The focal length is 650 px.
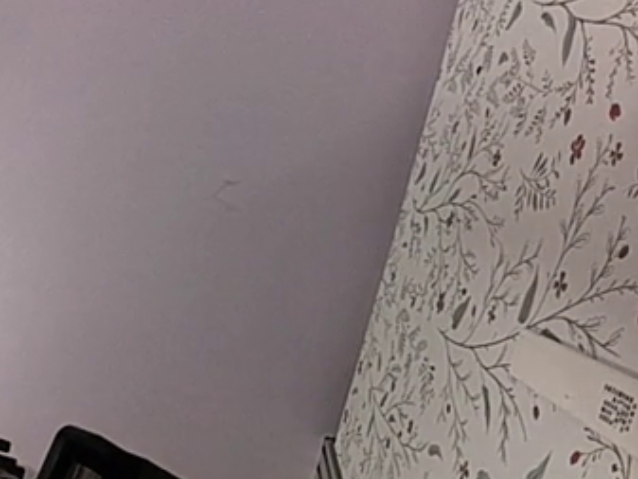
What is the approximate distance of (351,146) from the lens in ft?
2.554

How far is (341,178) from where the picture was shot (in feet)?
2.569

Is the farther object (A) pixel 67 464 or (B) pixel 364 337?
(B) pixel 364 337

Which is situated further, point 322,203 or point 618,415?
point 322,203

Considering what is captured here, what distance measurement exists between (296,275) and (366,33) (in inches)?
12.18

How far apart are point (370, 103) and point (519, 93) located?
1.101ft

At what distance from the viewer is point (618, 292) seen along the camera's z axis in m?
0.269

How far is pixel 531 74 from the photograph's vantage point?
43.9cm

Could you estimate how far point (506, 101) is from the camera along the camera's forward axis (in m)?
0.478

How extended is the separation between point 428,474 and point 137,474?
29.8 cm

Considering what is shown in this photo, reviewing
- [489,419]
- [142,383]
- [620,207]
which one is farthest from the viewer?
[142,383]

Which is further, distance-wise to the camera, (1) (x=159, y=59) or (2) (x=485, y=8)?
(1) (x=159, y=59)

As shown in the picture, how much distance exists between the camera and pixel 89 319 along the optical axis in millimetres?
783

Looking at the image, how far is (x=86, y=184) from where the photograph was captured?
760 mm

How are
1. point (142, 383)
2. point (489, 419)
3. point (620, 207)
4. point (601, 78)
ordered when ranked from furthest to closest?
point (142, 383) → point (489, 419) → point (601, 78) → point (620, 207)

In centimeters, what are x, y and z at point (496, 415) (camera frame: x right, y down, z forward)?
(10.4, 10.3, 35.9)

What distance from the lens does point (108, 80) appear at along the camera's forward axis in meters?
0.746

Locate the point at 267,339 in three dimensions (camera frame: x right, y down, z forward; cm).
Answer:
(-6.5, 12.5, 80.4)

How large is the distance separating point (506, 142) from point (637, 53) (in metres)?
0.164

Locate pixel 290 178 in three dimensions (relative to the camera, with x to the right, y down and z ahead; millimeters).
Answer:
(-34, -73, 779)

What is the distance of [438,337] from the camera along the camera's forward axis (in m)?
0.500

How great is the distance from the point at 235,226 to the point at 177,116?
15.1 centimetres

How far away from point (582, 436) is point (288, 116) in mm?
576
